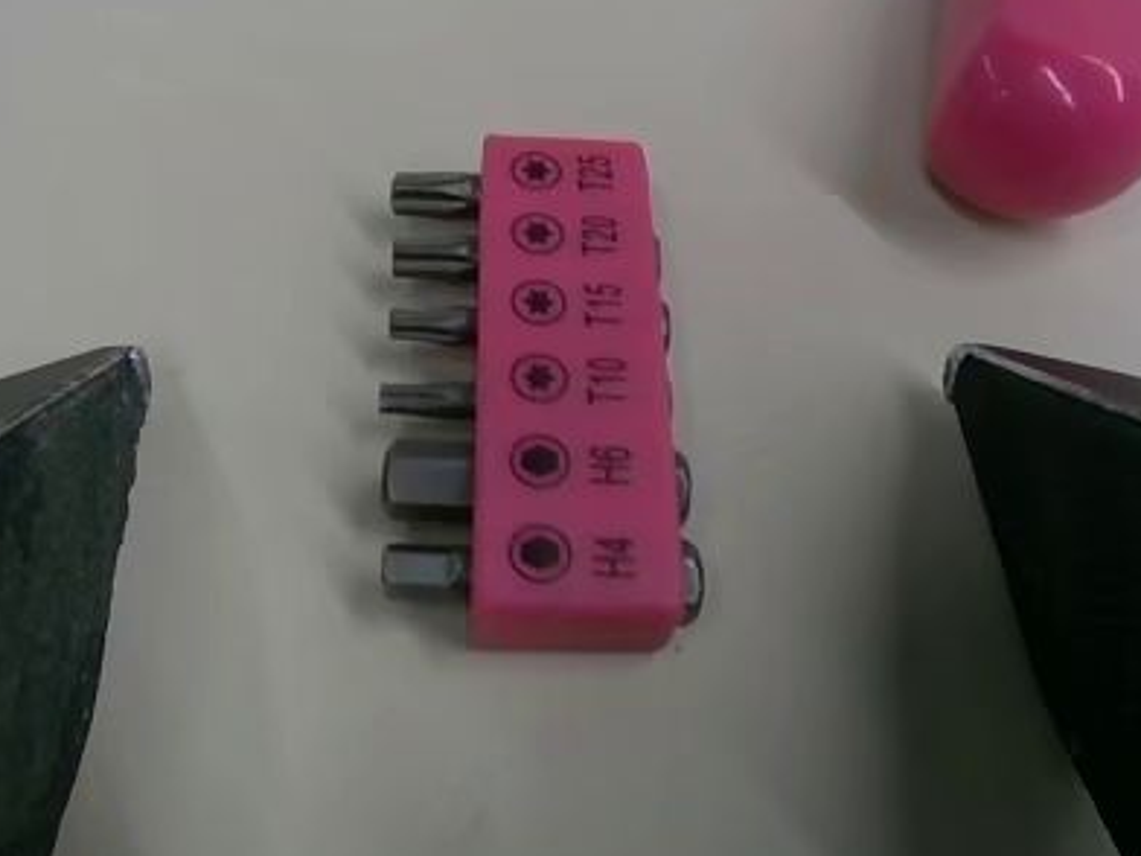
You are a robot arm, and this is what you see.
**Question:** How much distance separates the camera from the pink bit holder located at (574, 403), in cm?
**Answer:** approx. 9 centimeters

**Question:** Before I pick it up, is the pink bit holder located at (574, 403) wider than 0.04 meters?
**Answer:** no

